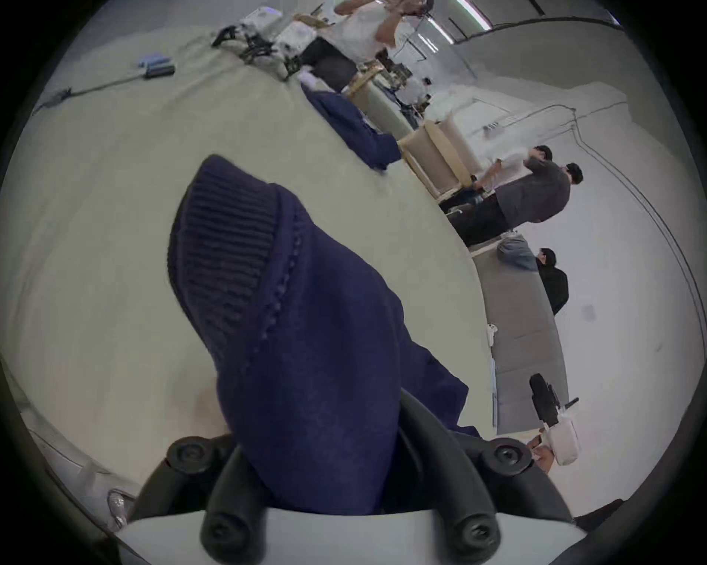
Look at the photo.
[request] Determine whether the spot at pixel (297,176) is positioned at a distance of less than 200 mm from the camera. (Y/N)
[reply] N.
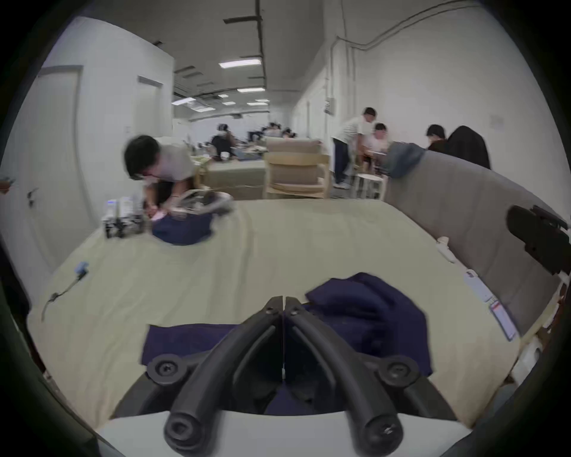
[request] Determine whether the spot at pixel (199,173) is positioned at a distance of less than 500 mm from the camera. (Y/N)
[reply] N.
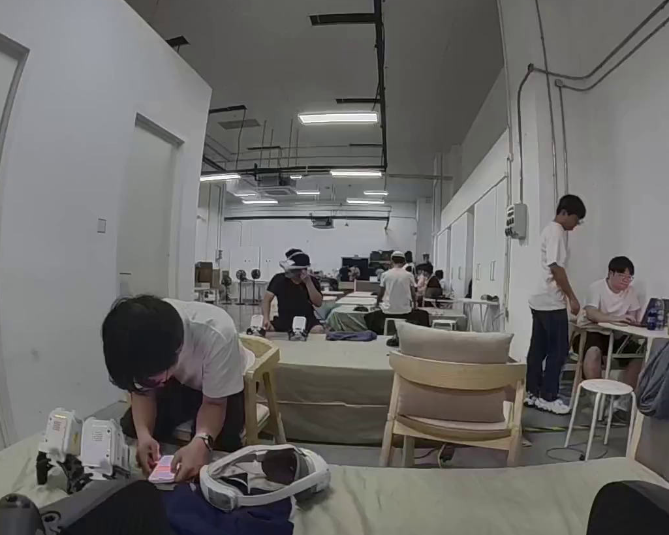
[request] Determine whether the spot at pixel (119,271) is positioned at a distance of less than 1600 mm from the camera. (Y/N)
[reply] N.
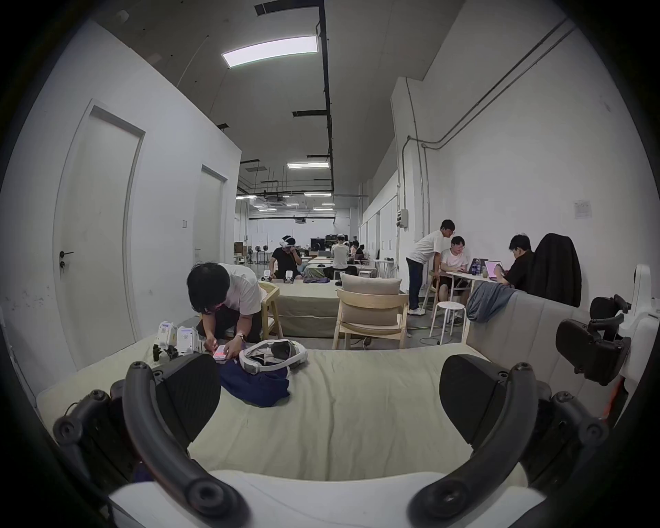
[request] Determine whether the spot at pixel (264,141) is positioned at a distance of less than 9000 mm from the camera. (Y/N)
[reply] Y.
